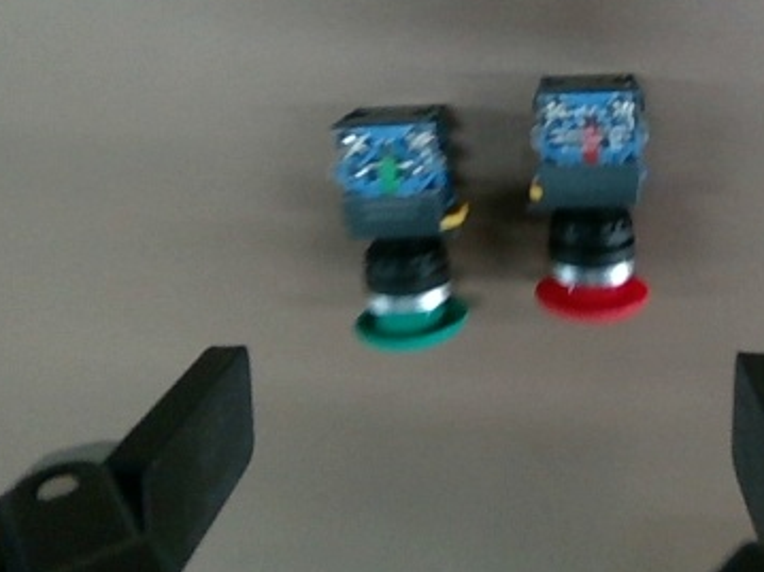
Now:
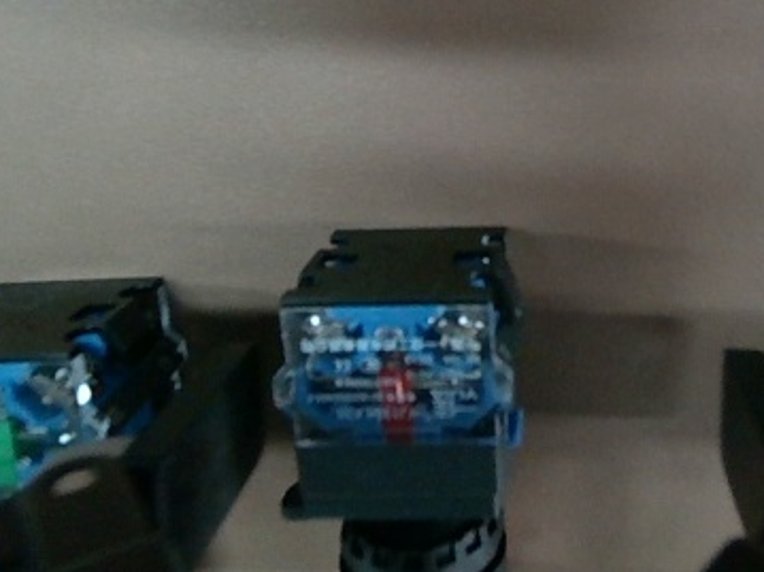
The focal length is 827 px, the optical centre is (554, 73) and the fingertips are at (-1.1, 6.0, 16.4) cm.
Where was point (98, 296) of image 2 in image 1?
[420, 108]
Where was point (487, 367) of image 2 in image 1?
[637, 121]
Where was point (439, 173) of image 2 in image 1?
[595, 49]
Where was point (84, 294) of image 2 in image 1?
[412, 107]
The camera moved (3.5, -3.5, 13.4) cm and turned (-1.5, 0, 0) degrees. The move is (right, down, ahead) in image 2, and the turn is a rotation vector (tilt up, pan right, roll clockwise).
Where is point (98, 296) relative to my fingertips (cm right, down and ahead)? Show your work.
Same point in image 1: (420, 108)
Lens distortion: small
With the camera's turn undone = (420, 108) rotated by (1.5, 0, 0) degrees = (420, 86)
Parallax in x = 420 − 98 = 322 px
Pixels from centre = 420 − 554 = -134 px
Depth = (focal length × move right − pixels from centre × move ahead) ÷ parallax = (827 × 3.5 − (-134) × 13.4) ÷ 322 = (2894.5 − (-1795.6)) ÷ 322 = 4690.1 ÷ 322 = 14.6 cm
Right of the camera = (x − centre x) × depth ÷ focal length = (98 − 554) × 14.6 ÷ 827 = -8.1 cm
Down from the camera = (y − centre y) × depth ÷ focal length = (296 − 73) × 14.6 ÷ 827 = 3.9 cm
Offset = (right, down, depth) − fingertips = (-8.1, 3.9, 14.6) − (-1.1, 6.0, 16.4) = (-7.0, -2.1, -1.8) cm
Between the fingers? no
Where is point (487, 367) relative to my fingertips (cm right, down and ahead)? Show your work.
Same point in image 1: (637, 121)
Lens distortion: small
With the camera's turn undone = (637, 121) rotated by (1.5, 0, 0) degrees = (637, 99)
Parallax in y = 99 − 367 = -268 px
Pixels from centre = 99 − 73 = 26 px
Depth = (focal length × move down − pixels from centre × move ahead) ÷ parallax = (827 × (-3.5) − 26 × 13.4) ÷ (-268) = (-2894.5 − 348.4) ÷ (-268) = -3242.9 ÷ (-268) = 12.1 cm
Right of the camera = (x − centre x) × depth ÷ focal length = (487 − 554) × 12.1 ÷ 827 = -1.0 cm
Down from the camera = (y − centre y) × depth ÷ focal length = (367 − 73) × 12.1 ÷ 827 = 4.3 cm
Offset = (right, down, depth) − fingertips = (-1.0, 4.3, 12.1) − (-1.1, 6.0, 16.4) = (0.1, -1.7, -4.3) cm
Between the fingers? no
